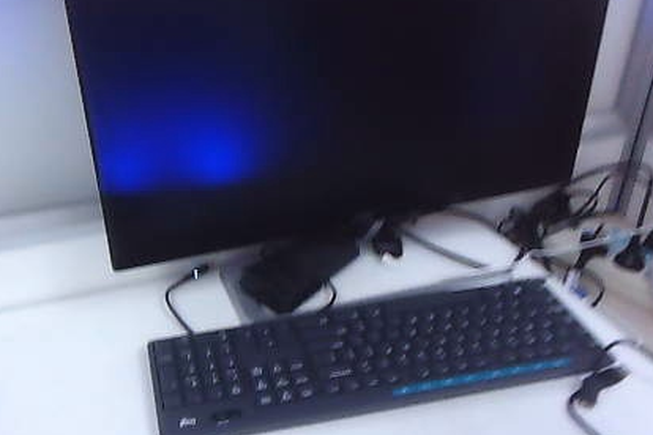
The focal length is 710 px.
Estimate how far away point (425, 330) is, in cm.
72.7
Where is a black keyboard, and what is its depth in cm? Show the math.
Position in the image: (363, 356)
Endpoints: (154, 396), (573, 318)
Apparent span = sqrt((573 - 154)^2 + (396 - 318)^2) = 426 px
Physical span ≈ 43.2 cm
Distance from the camera = focal length * physical span / apparent span = 710 * 43.2 / 426 = 72.0 cm
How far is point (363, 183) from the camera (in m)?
0.755
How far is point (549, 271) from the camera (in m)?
0.927
